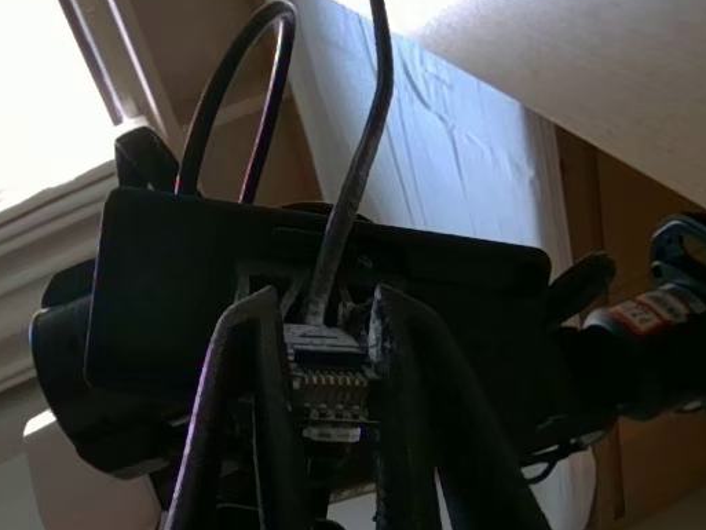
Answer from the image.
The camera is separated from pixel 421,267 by 21.4 centimeters.
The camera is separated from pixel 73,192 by 225.8 centimeters.
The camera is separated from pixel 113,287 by 20.0 centimeters.
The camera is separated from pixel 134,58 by 222.5 centimeters.
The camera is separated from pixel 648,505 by 189.8 centimeters.
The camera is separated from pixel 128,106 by 234.9 centimeters.
